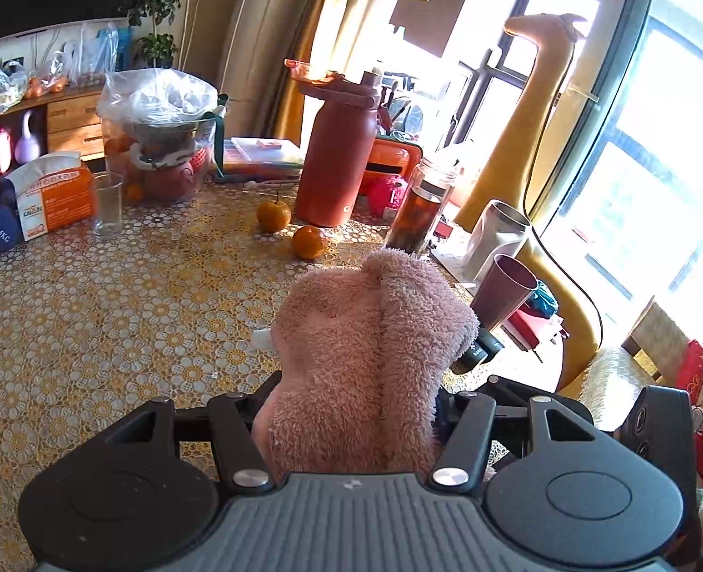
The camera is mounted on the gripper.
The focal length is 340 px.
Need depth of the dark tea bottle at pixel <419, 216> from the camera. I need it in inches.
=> That's 18.8 in.
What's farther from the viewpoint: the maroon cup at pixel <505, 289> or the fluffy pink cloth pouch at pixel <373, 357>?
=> The maroon cup sits farther back.
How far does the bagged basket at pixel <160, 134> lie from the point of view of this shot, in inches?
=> That's 15.8 in.
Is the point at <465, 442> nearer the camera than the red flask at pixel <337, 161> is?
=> Yes
